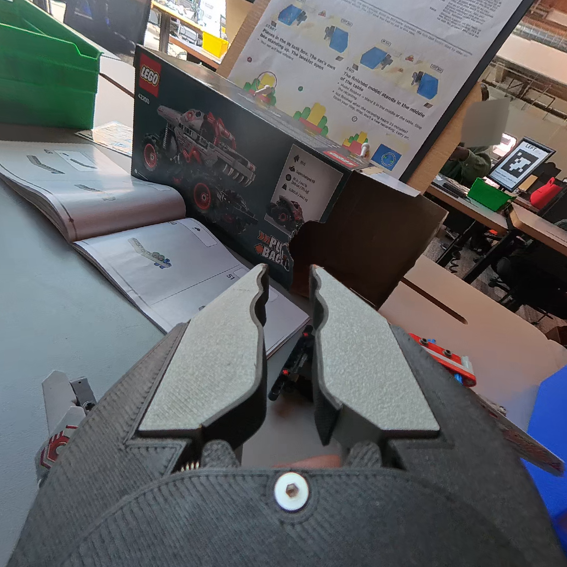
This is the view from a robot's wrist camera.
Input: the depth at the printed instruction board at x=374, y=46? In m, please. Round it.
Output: 0.38
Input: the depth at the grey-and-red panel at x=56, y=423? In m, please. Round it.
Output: 0.14
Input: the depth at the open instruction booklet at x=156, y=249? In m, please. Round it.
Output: 0.28
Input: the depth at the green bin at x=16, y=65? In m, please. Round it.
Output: 0.34
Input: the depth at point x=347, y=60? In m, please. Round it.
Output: 0.39
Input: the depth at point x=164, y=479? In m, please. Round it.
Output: 0.05
